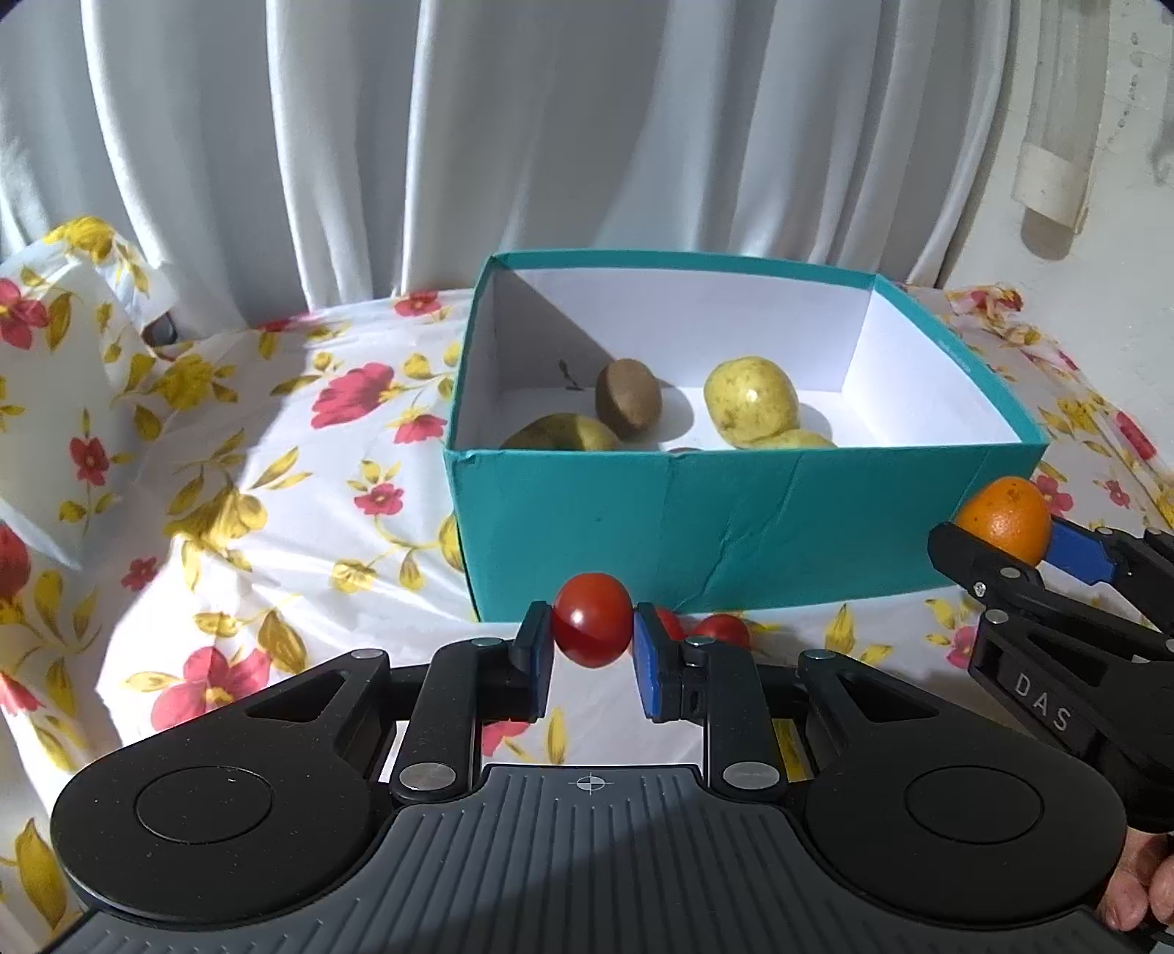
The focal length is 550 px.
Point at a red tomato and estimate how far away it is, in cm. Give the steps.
Position in the image: (591, 617)
Edge pixels: (592, 573), (592, 668)
Size in the image = 668 - 573 = 95 px
True size ~ 2.5 cm
Depth = focal length * true size / size in the image = 550 * 2.5 / 95 = 14.5 cm
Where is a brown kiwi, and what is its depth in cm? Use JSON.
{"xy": [628, 401], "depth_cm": 33.7}
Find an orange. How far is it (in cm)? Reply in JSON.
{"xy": [1007, 518], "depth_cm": 15.0}
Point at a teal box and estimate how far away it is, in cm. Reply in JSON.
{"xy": [734, 529], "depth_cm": 21.2}
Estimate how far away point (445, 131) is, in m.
0.382
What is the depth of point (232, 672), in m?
0.218
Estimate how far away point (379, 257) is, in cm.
46.4
